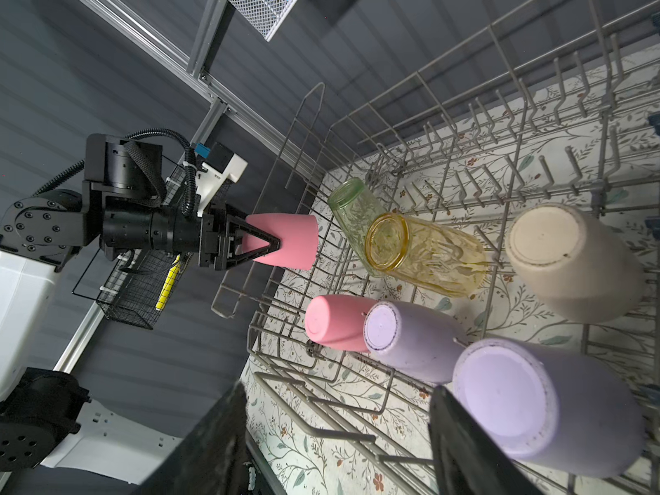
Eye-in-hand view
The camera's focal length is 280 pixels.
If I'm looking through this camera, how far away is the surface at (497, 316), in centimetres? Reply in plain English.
The surface at (497, 316) appears at a camera distance of 34.3 cm.
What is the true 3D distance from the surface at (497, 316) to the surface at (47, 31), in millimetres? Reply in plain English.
A straight line from the surface at (497, 316) to the surface at (47, 31) would be 1028 mm long.
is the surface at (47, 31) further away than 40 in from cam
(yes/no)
No
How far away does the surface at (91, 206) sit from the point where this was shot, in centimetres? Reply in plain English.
The surface at (91, 206) has a depth from the camera of 32.2 cm.
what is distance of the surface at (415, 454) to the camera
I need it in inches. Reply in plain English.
The camera sees the surface at (415, 454) at a depth of 13.8 in.
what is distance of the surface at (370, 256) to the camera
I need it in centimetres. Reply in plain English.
The surface at (370, 256) lies at roughly 30.5 cm from the camera.
